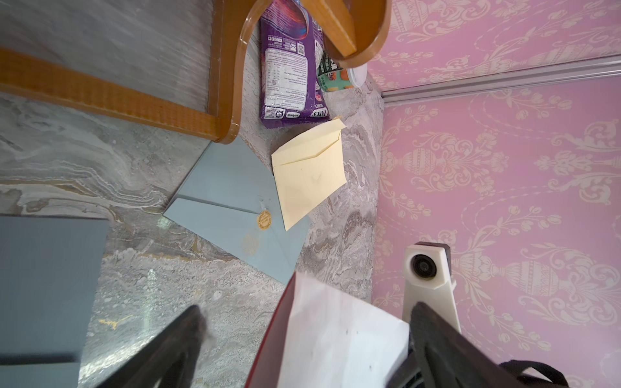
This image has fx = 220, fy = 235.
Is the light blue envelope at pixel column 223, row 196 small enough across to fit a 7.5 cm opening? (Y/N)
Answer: N.
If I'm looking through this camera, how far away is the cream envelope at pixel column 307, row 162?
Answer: 37.0 cm, roughly.
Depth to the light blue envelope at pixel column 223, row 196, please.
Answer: About 24.1 cm.
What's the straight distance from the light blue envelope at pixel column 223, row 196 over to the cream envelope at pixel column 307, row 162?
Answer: About 16.6 cm.
